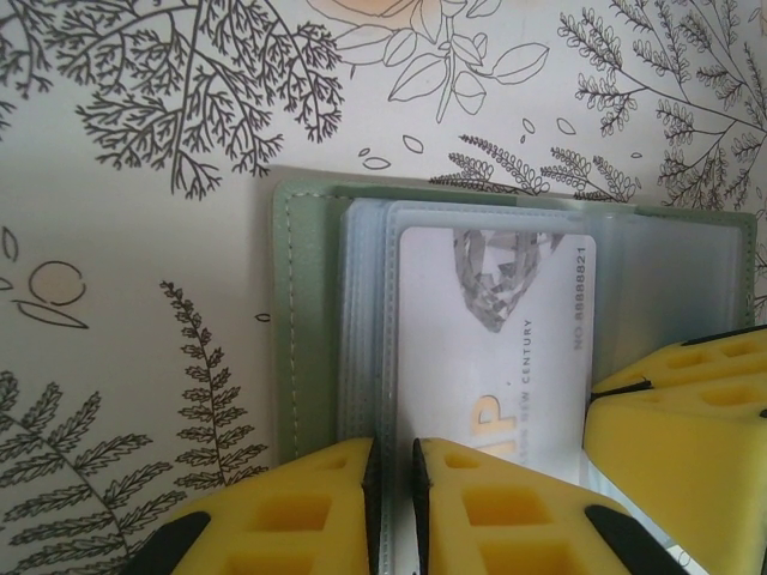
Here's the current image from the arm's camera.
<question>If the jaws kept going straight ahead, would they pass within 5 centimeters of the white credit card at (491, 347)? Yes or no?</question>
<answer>Yes</answer>
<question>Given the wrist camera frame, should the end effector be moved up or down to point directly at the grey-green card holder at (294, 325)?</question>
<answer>Up</answer>
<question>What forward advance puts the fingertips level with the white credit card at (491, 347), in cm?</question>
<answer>Approximately 1.7 centimeters</answer>
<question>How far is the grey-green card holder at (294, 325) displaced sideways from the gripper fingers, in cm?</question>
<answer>Left by 2.0 centimeters</answer>
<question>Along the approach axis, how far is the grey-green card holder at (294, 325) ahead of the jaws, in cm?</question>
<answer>Approximately 1.0 centimeters</answer>
